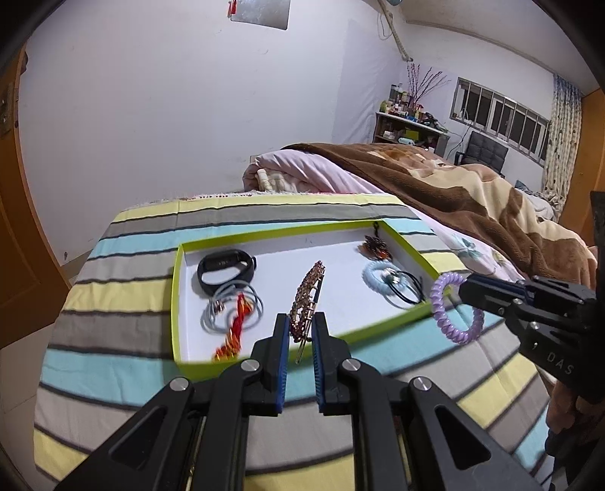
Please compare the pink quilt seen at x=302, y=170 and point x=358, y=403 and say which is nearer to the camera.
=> point x=358, y=403
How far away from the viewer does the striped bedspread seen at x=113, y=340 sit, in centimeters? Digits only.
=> 16.2
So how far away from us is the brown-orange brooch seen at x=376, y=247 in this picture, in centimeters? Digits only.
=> 29.7
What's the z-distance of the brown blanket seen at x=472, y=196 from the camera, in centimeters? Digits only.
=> 59.8
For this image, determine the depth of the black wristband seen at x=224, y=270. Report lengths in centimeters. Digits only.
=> 25.6
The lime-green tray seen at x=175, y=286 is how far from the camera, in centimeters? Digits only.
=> 19.5
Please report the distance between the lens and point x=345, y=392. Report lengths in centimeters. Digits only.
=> 6.9
